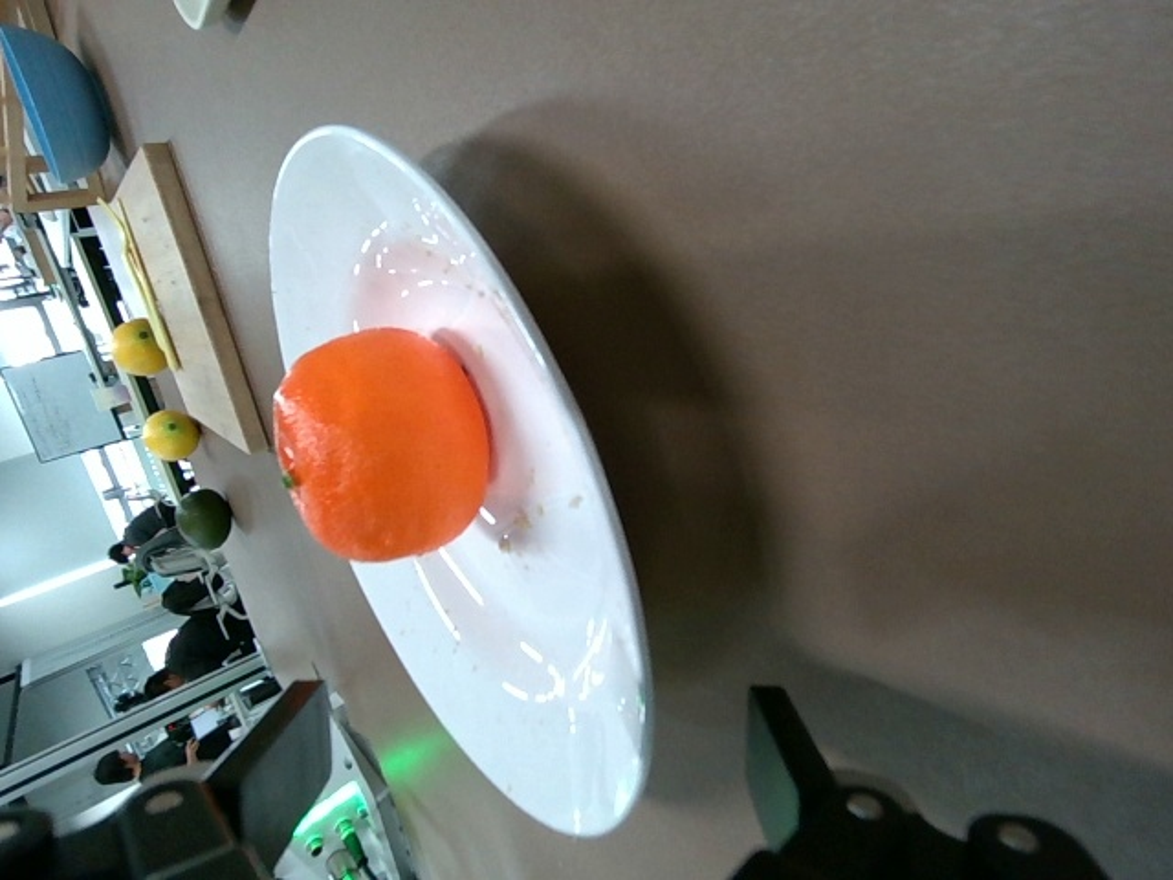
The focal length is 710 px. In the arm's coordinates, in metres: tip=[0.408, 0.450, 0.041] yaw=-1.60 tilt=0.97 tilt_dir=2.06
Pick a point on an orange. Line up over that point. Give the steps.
Orange: at (383, 440)
Going straight down, the gripper lands at: (607, 661)
Offset right in the picture ≈ -0.069 m
Offset up in the picture ≈ 0.039 m
Picture right, in the arm's axes = (cos(yaw), sin(yaw)) = (cos(-1.60), sin(-1.60)) = (-0.029, -1.000)
Picture up, in the arm's axes = (-sin(yaw), cos(yaw)) = (1.000, -0.029)
Move = offset right · picture right + offset up · picture up = -0.069 · (-0.029, -1.000) + 0.039 · (1.000, -0.029) = (0.041, 0.068) m
Goal = tip + move = (0.408, 0.450) + (0.041, 0.068) = (0.449, 0.518) m
Distance to move = √(0.041² + 0.068²) = 0.079 m
Lined up before the move (within 0.02 m)? 0.079 ≥ 0.02, so no
